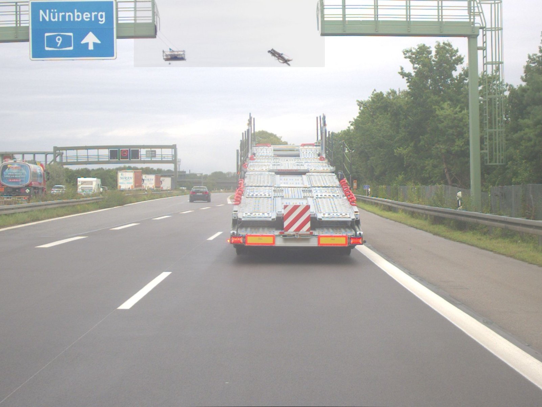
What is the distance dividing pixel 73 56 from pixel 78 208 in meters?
15.3

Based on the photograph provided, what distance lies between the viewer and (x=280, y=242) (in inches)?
835

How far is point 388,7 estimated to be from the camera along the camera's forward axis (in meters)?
44.5

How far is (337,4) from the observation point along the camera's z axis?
44521 millimetres

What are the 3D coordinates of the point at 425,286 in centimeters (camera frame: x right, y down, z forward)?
(232, 123, 1737)

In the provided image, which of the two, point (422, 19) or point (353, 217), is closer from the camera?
point (353, 217)

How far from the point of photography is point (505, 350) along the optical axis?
35.1ft

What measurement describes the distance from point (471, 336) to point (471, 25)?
1363 inches

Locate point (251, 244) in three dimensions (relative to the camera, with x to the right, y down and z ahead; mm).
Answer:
(-360, 737, 21272)

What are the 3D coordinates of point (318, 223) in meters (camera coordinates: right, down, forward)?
(0.87, 0.35, 21.04)

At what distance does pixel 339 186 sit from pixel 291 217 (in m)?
5.08

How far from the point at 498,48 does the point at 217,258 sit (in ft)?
86.9

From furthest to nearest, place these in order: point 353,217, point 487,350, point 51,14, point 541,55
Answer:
point 541,55, point 51,14, point 353,217, point 487,350

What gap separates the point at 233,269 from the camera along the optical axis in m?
20.1

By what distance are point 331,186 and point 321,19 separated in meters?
19.5

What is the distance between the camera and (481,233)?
3287 centimetres

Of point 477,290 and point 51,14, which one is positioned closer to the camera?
point 477,290

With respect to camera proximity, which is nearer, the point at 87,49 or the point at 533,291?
the point at 533,291

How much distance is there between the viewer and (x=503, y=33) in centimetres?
4533

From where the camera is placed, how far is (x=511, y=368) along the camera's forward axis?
380 inches

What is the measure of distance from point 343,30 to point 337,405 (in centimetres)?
3749

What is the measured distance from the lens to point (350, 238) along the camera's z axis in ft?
69.6

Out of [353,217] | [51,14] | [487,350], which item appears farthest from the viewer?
[51,14]
